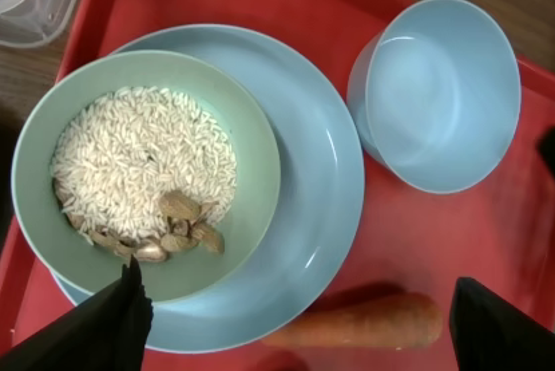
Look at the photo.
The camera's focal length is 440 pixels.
> In tool terms, how much left/right and up/down until the tool tip points at the plate at pixel (221, 319)?
left by 4.7 cm and down by 13.7 cm
> How far does the TCP still need to travel forward to reach the level of the plate at pixel (221, 319)?
approx. 11.9 cm
> Are my fingertips within 11 cm of the bowl at pixel (435, 90)? Reply YES or NO.
NO
